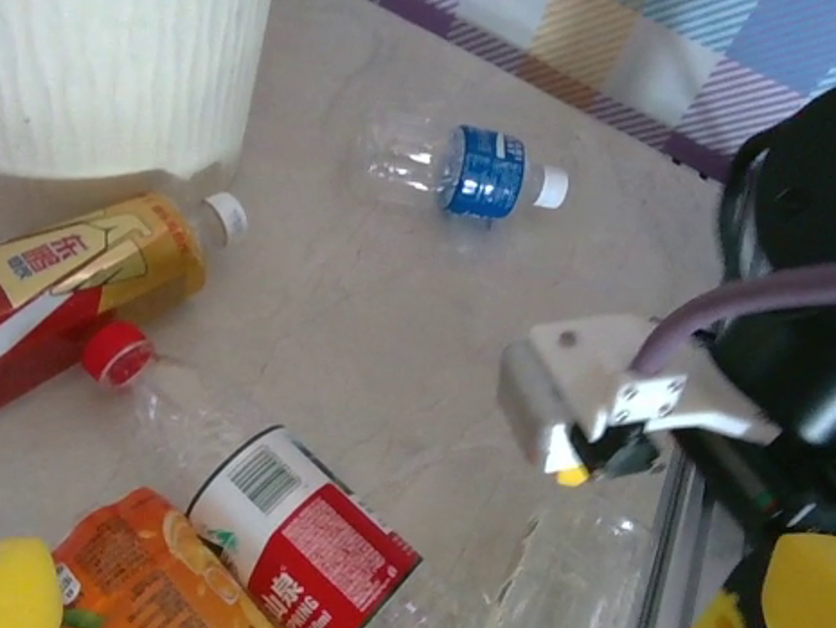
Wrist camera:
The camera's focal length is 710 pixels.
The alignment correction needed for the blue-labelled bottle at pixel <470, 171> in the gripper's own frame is 0.046m right and 0.059m down.
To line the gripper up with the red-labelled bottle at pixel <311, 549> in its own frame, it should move 0.039m left and 0.146m down.
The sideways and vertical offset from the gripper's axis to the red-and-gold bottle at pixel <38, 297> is 0.173m left and 0.068m down.
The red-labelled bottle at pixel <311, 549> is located 0.213m from the end effector's fingertips.
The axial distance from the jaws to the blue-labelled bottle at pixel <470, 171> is 0.418m.
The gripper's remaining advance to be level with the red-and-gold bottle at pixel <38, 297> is 0.231m.
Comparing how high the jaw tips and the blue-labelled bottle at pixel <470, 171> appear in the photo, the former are lower.
